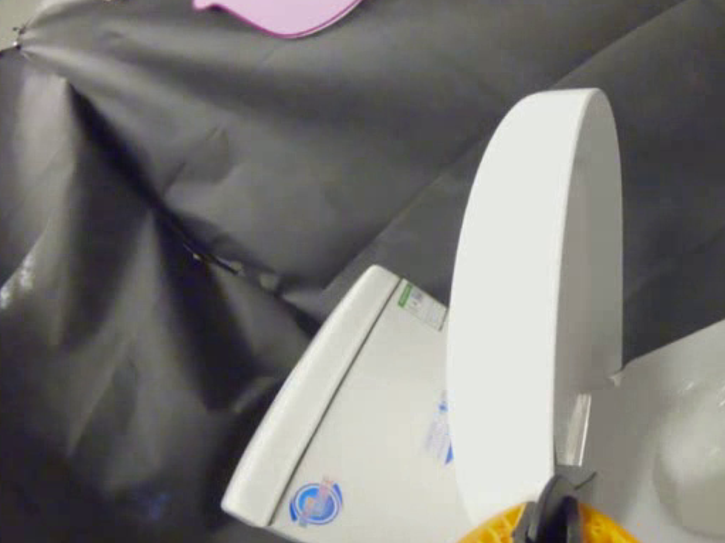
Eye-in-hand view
the spot at pixel 443,194 vs the spot at pixel 268,369 closest - the spot at pixel 268,369
the spot at pixel 446,168 distance from lens - 58 cm
farther target (the spot at pixel 434,24, the spot at pixel 338,231) - the spot at pixel 338,231
the spot at pixel 388,102 distance from lens - 57 cm
the spot at pixel 222,129 distance to camera - 65 cm
